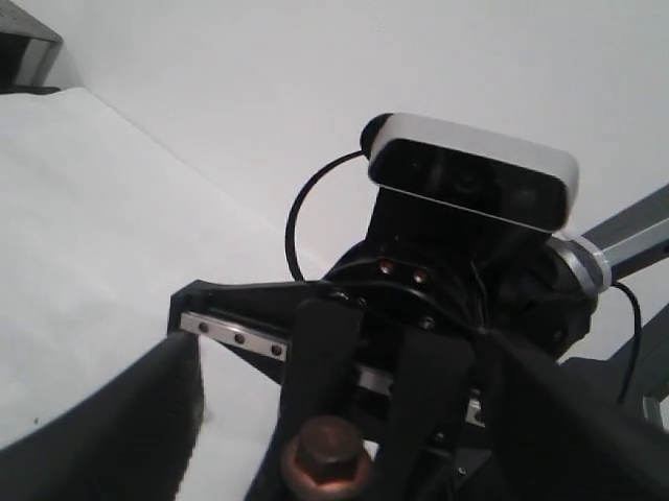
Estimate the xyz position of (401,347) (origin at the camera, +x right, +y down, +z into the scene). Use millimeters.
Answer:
(20, 36, 155)

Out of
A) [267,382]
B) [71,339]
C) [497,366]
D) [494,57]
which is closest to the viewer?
[497,366]

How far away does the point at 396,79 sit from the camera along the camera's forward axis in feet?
2.29

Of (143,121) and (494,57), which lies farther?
(143,121)

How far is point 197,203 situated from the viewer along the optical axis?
686 mm

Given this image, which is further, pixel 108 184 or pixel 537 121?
pixel 537 121

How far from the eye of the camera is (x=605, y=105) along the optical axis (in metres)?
0.67

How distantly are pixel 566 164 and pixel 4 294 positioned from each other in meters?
0.37

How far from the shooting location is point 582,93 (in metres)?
0.67

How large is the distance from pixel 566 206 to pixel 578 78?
1.940 feet

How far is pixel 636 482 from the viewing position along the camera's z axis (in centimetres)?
6.3

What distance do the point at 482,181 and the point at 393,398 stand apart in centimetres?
7.3

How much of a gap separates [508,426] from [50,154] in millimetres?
581

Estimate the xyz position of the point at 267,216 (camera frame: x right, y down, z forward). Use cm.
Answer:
(-10.3, -1.8, 77.5)

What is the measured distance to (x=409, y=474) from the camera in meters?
0.13

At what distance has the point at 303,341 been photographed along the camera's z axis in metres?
0.15

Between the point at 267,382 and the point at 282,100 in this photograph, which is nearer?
the point at 267,382

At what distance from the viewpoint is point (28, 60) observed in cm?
72.1

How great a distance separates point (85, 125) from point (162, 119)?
115mm

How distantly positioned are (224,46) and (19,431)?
0.57m

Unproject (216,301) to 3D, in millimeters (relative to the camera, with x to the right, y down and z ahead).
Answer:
(-42, 26, 184)

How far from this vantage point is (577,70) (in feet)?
2.18

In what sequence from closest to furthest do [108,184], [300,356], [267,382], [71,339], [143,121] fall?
[300,356] < [71,339] < [267,382] < [108,184] < [143,121]
